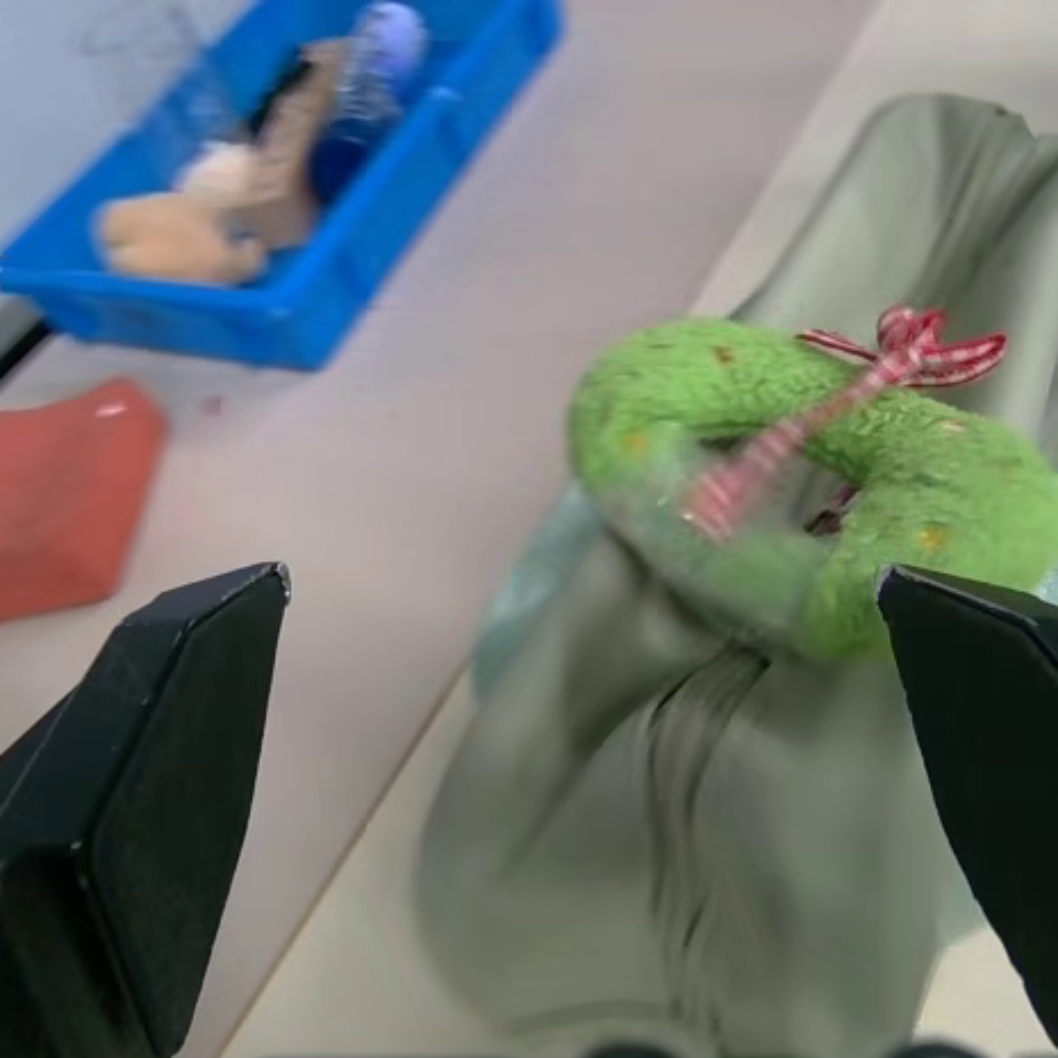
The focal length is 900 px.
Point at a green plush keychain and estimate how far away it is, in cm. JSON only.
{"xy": [959, 499], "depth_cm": 13.6}
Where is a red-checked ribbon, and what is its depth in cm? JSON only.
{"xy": [913, 358], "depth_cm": 15.9}
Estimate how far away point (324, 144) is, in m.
0.513
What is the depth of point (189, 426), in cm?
47.7
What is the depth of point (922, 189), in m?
0.211
